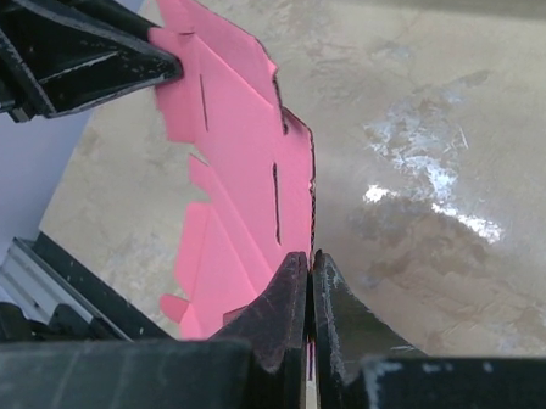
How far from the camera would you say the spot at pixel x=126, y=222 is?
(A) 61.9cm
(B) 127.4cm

A

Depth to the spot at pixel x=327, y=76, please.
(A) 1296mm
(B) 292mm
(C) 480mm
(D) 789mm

C

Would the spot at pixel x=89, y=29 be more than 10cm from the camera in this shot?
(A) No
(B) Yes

B

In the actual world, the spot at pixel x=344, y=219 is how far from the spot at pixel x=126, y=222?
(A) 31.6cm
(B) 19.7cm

A

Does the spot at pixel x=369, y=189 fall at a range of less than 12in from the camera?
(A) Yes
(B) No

B

